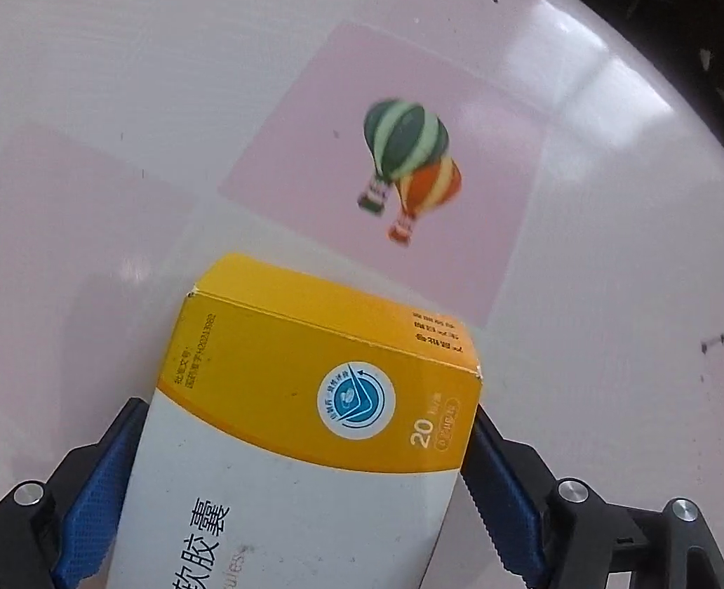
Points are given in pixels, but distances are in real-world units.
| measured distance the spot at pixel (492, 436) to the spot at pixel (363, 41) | 6.5 in. |
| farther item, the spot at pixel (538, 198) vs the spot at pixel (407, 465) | The spot at pixel (538, 198). |
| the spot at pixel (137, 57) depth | 5.8 in. |
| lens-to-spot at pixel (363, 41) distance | 6.7 in. |
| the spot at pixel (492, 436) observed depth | 4.1 in. |
